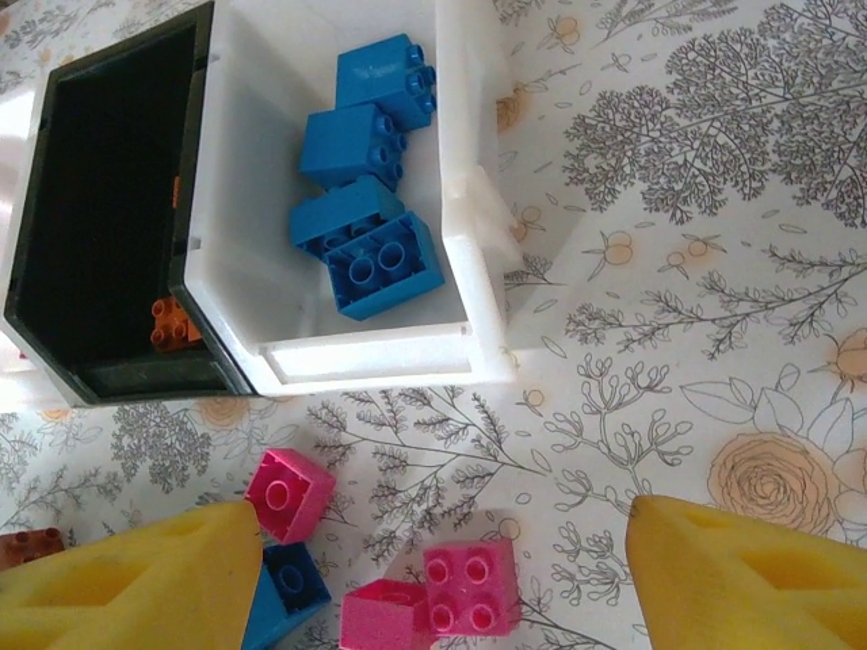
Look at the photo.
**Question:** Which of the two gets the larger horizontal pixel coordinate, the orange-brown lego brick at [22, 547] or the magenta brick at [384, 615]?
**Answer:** the magenta brick

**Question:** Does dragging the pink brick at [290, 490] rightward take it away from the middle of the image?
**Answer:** no

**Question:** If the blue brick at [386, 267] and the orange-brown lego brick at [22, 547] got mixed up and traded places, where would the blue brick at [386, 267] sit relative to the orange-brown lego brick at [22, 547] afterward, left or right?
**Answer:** left

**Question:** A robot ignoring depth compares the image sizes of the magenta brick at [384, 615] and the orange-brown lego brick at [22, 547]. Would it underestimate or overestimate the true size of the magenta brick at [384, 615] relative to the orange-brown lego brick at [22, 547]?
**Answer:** overestimate

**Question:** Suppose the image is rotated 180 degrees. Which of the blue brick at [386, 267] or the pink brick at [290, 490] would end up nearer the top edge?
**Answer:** the pink brick

